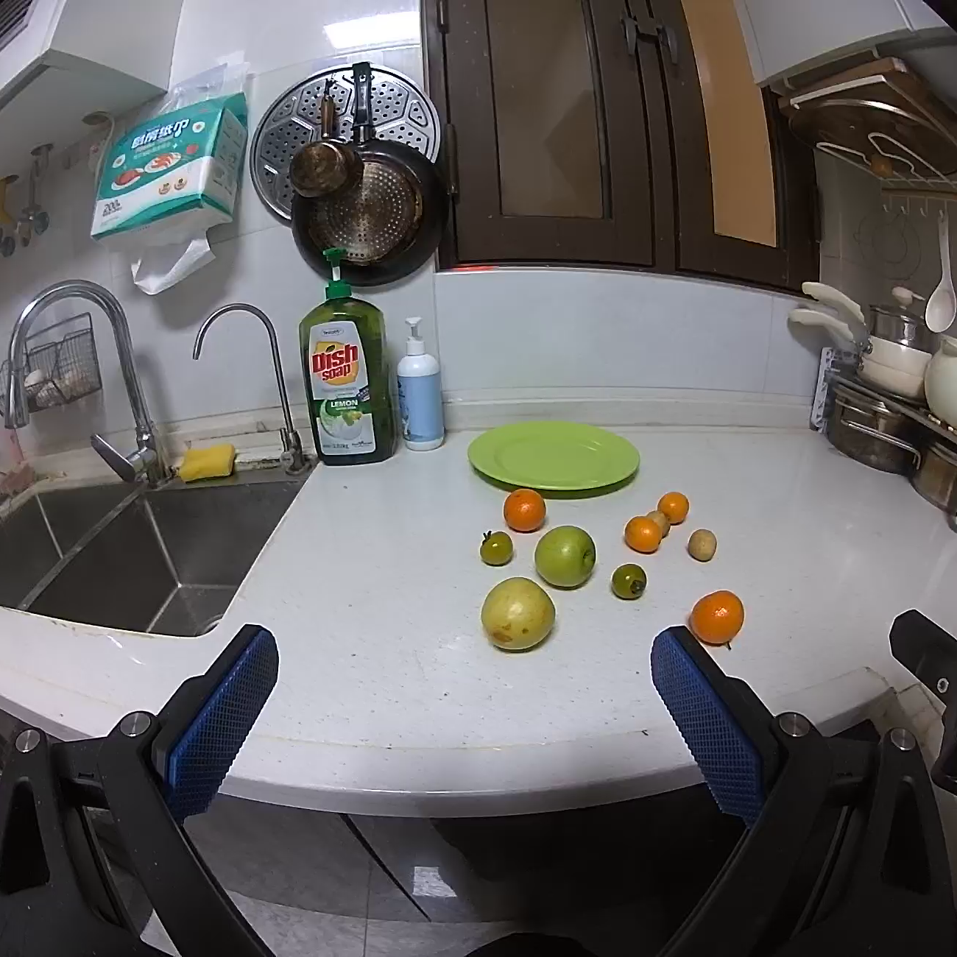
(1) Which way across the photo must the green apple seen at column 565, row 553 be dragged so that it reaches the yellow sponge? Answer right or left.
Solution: left
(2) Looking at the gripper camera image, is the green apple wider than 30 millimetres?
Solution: yes
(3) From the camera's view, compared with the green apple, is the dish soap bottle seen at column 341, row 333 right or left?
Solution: left
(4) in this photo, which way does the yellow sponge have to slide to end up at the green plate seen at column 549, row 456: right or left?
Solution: right
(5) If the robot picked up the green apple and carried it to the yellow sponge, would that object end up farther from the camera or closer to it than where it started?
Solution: farther
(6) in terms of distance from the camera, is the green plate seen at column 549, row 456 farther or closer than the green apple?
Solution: farther
